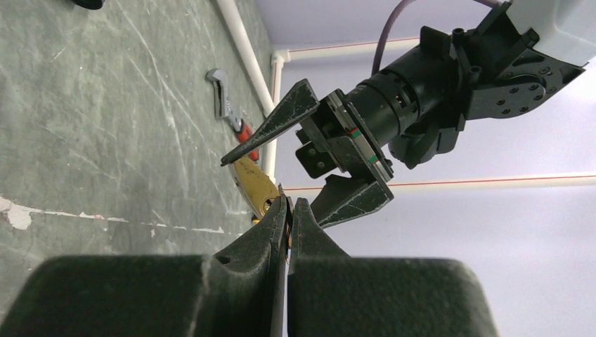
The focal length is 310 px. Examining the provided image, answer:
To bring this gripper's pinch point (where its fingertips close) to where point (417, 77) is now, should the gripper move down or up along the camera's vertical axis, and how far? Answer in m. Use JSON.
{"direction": "up", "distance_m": 0.095}

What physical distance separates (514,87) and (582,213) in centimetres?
60.6

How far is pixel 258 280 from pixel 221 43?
49.1 cm

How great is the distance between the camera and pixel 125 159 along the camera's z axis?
10.25 inches

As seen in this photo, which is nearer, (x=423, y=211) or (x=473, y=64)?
(x=473, y=64)

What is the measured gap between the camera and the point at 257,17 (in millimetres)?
685

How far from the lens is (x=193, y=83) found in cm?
38.4

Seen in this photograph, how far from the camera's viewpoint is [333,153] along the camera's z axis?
0.27 m

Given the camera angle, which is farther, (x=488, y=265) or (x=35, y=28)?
(x=488, y=265)

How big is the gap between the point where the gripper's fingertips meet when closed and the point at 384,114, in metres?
0.14

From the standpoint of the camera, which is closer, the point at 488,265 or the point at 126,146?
the point at 126,146

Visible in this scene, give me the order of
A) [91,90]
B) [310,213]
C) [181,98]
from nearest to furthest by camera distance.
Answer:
1. [310,213]
2. [91,90]
3. [181,98]

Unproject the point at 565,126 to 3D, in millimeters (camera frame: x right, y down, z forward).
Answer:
(591, -93, 680)

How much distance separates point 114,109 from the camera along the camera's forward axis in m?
0.25

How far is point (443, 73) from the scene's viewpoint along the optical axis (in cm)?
26.4

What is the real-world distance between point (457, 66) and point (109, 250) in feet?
1.07

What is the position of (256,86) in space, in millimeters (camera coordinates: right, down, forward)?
(-94, -163, 612)

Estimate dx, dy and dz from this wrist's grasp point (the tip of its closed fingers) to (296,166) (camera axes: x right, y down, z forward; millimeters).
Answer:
(-12, -21, 618)

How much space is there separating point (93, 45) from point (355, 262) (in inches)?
10.92

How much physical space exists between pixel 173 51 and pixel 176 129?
87 millimetres

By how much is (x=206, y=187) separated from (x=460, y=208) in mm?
558

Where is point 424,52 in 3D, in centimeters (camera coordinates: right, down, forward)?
(10.6, -10.1, 26.7)

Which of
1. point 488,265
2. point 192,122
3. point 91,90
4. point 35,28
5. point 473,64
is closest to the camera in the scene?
point 35,28

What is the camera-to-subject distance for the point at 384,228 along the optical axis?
69.9 cm

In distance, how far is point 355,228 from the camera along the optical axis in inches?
27.91

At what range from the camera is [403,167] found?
71.7 cm

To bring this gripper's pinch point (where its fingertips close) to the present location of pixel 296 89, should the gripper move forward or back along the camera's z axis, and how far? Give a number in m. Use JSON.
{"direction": "forward", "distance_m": 0.061}
